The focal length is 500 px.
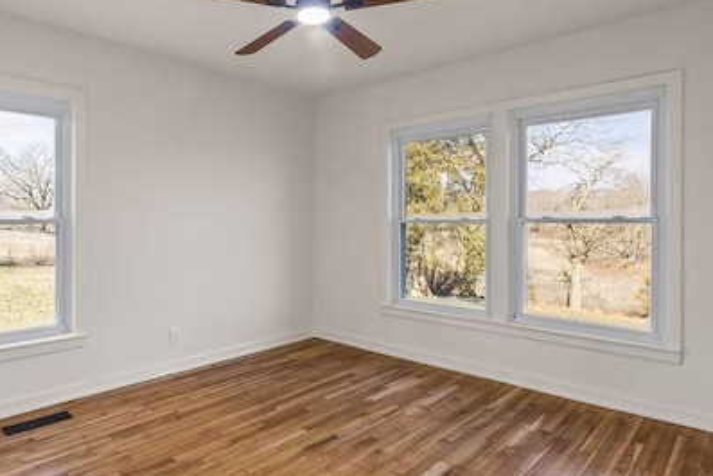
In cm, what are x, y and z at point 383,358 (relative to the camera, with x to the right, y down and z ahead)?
(22, 109, 454)

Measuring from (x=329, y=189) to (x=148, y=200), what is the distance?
1.93 metres

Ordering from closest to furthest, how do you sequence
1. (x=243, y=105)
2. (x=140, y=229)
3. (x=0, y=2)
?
(x=0, y=2), (x=140, y=229), (x=243, y=105)

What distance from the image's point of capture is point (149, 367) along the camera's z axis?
148 inches

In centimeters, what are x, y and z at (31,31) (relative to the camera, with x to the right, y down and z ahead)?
(-215, -136, 309)

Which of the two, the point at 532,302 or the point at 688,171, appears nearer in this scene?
the point at 688,171

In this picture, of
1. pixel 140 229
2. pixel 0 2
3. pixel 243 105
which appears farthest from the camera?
pixel 243 105

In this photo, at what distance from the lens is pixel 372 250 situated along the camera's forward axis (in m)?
4.80

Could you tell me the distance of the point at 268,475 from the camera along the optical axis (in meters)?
2.45

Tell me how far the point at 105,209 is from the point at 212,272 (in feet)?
3.59

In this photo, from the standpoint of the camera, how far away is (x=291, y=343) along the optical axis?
493 centimetres

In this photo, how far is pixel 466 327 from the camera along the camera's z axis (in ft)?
13.8

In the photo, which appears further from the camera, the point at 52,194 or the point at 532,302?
the point at 532,302

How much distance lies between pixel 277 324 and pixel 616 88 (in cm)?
341

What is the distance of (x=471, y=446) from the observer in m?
2.86

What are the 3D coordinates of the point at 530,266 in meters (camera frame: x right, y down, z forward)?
(1.33, 0.22, 4.00)

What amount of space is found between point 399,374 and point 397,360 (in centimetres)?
41

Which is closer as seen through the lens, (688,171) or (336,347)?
(688,171)

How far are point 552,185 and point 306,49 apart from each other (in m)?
2.12

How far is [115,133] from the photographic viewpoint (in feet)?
11.6

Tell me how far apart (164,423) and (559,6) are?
11.6 ft

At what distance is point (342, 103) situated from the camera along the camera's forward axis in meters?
4.99

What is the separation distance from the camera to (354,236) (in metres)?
4.93
